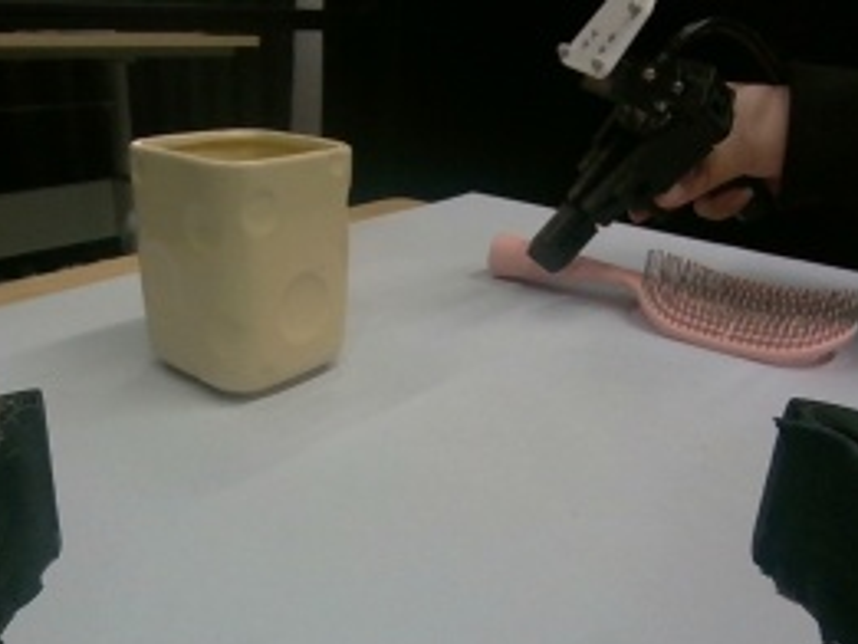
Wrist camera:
Input: If the gripper were lined up over the pink hairbrush but meant to reach the cup, which way should it shift in the image, left or right?
Output: left
Input: Camera's view: is leftward or rightward the way to push the cup so it ends up touching the pink hairbrush?
Output: rightward
Input: If the camera moved only as far as the cup is away, would it still fall short of the pink hairbrush?
Output: yes
Input: If a function returns true when its first argument is nearer the camera, does `check(the pink hairbrush, the cup)` return true?
Output: no
